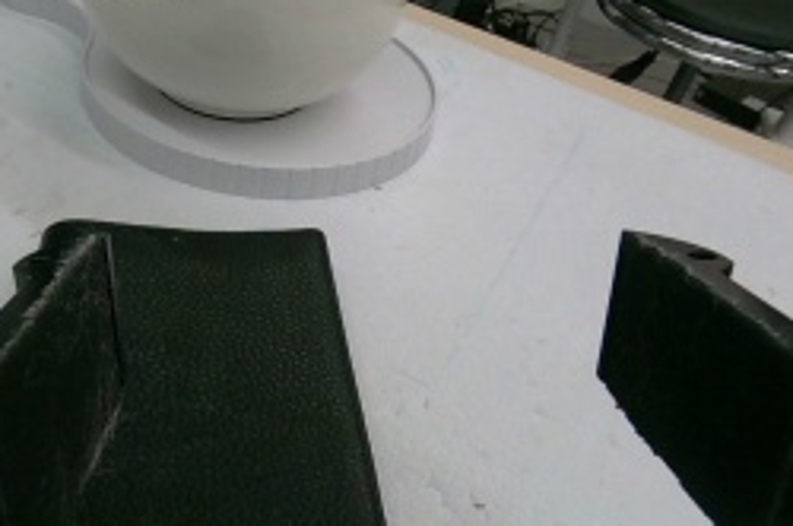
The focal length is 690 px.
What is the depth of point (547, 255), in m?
0.279
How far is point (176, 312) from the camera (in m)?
0.213
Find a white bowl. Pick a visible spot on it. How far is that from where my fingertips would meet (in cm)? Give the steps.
Where the fingertips would meet: pixel (361, 353), depth ≈ 11.2 cm
White bowl: pixel (245, 20), depth ≈ 23.3 cm
Ahead = object depth - fingertip depth = 23.3 - 11.2 = 12.1 cm
Right of the fingertips ≈ -2.9 cm
Down from the fingertips ≈ -10.6 cm
Total distance = sqrt(ahead^2 + right^2 + down^2) = sqrt(12.1^2 + (-2.9)^2 + (-10.6)^2) = 16.3 cm
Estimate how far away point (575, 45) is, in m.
1.952
